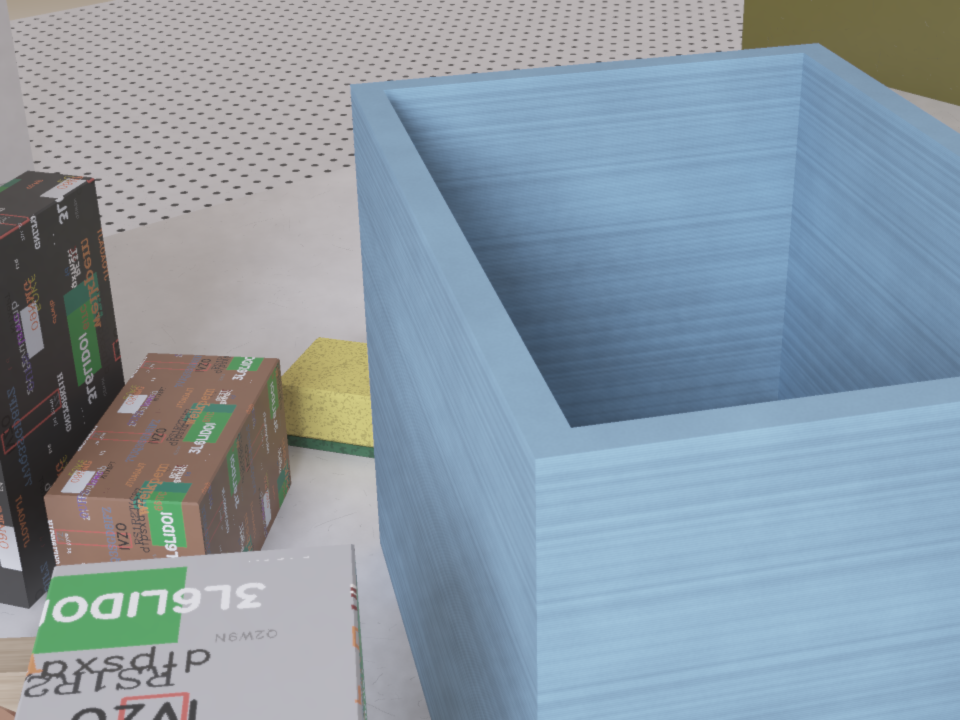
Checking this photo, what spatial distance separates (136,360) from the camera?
88.1cm

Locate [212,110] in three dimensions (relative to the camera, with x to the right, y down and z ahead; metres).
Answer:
(-0.724, -0.675, 4.112)

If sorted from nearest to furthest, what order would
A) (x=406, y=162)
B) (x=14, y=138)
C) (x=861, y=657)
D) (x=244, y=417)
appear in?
1. (x=861, y=657)
2. (x=406, y=162)
3. (x=244, y=417)
4. (x=14, y=138)

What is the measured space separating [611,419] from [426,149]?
0.521ft

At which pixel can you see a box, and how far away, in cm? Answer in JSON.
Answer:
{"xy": [177, 464], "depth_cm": 63.7}

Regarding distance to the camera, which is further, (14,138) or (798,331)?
(14,138)

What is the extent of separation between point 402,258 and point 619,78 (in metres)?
0.152

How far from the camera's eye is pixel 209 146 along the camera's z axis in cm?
385.0

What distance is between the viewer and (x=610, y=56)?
14.696ft

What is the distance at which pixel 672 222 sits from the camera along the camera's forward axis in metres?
0.654

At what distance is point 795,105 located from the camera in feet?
2.105

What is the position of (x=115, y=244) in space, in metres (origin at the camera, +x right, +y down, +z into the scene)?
(-0.249, -0.079, 1.038)

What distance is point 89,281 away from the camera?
68.0 cm

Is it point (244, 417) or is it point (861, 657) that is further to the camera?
point (244, 417)

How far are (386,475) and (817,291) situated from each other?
0.200 metres

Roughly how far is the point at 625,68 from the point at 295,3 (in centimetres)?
469.4

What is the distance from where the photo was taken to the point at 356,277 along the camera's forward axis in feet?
3.211

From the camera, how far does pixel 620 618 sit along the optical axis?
1.223 ft
